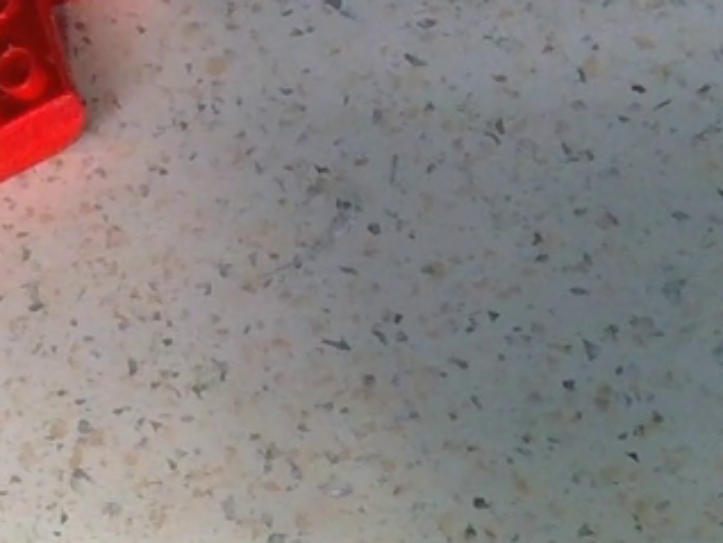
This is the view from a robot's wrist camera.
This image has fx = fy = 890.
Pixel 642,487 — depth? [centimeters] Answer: Around 15.2 cm.
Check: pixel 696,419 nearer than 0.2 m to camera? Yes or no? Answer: yes
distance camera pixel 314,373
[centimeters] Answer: It's roughly 16.7 cm from the lens.
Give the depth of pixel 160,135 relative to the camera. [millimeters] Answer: That's 182 mm.
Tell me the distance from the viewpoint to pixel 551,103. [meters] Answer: About 0.167 m.
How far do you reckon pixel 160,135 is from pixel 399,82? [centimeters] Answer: About 5.0 cm apart.
